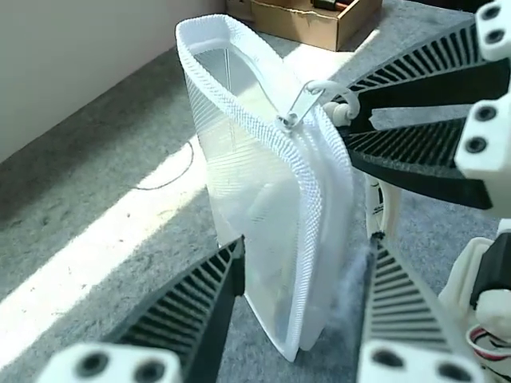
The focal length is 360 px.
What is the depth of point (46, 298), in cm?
33.6
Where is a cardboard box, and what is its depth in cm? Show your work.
Position in the image: (293, 20)
Endpoints: (253, 25), (362, 25)
Apparent size = 362 - 253 = 109 px
Physical size ≈ 16.3 cm
Distance = focal length × physical size / apparent size = 360 × 16.3 / 109 = 53.8 cm
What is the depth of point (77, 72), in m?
0.492
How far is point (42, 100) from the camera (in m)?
0.471
